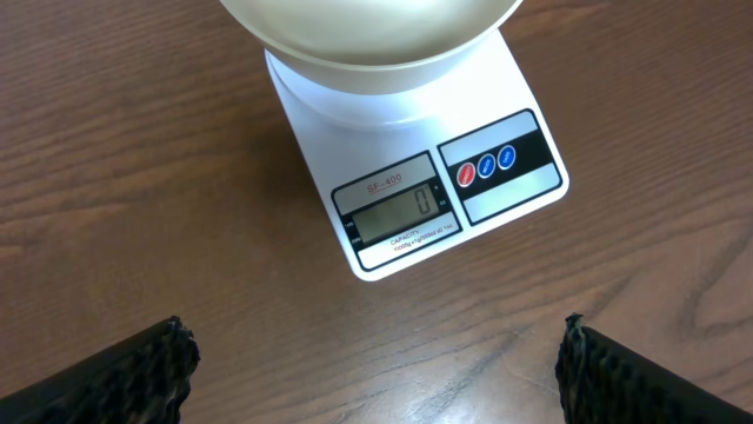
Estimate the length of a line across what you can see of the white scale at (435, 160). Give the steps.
Actual span ≈ 14.9 cm
Edges: (310, 171), (523, 80)
Apparent span = √((523 − 310)² + (171 − 80)²) = 232 px
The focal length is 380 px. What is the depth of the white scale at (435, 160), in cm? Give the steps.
Depth = focal length × actual span / apparent span = 380 × 14.9 / 232 = 24.4 cm
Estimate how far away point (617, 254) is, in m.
0.252
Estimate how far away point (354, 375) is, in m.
0.239
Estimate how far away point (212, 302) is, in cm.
24.5
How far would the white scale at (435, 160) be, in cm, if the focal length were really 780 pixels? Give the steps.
Depth = focal length × actual span / apparent span = 780 × 14.9 / 232 = 50.1 cm
